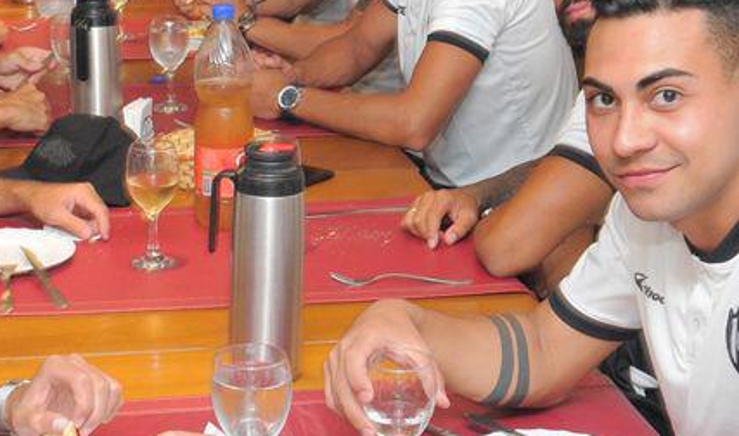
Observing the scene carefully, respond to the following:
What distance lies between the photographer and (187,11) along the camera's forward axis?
4590 mm

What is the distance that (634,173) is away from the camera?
1.99 metres

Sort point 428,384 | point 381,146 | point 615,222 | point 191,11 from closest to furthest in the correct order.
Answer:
point 428,384
point 615,222
point 381,146
point 191,11

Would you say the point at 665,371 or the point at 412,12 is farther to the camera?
the point at 412,12

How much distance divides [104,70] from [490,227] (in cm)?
103

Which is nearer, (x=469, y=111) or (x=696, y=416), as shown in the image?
(x=696, y=416)

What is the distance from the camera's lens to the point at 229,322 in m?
2.27

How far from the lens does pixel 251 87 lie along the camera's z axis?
3.51m

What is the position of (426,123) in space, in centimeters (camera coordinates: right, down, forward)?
(12, -19, 344)

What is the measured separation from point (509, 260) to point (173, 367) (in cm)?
65

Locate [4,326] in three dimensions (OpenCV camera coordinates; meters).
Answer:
(-0.53, 0.16, 2.41)

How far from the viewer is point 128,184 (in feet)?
8.47

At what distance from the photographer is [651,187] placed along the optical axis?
6.51 feet

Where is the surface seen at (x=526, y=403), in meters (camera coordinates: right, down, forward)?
(0.20, 0.24, 2.18)

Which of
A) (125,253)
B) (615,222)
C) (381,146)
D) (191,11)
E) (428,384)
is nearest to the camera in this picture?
(428,384)

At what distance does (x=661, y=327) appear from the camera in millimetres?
2157

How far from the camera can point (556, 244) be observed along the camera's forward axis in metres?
2.74

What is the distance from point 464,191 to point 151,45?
3.27 ft

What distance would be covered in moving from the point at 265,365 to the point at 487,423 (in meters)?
0.39

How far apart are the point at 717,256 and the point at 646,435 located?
9.4 inches

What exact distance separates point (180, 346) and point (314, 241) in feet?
1.67

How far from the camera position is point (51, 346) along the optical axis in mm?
2330

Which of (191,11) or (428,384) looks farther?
(191,11)
